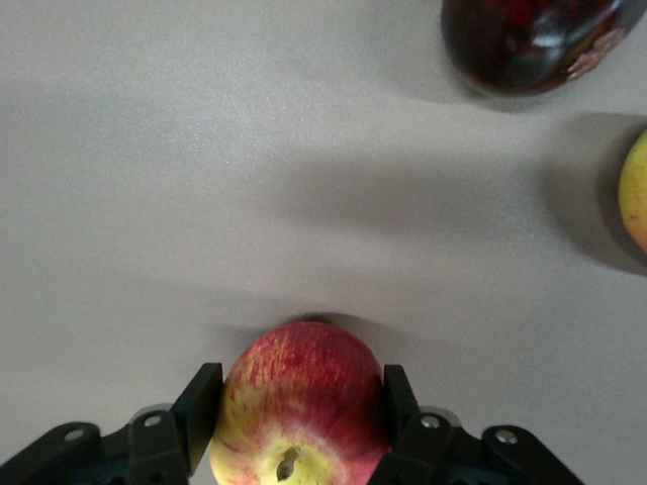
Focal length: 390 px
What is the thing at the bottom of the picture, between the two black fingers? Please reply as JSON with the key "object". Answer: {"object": "apple"}
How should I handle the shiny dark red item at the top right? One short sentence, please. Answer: Hold it gently but securely, since its smooth, glossy surface could be slippery.
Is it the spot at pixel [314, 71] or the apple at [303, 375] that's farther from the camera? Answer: the spot at pixel [314, 71]
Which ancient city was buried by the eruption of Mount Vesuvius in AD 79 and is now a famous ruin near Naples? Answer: Pompeii
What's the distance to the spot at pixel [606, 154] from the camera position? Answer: 0.159 m
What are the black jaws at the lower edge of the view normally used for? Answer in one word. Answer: Gripping
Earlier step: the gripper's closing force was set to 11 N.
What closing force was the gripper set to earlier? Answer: 11 N
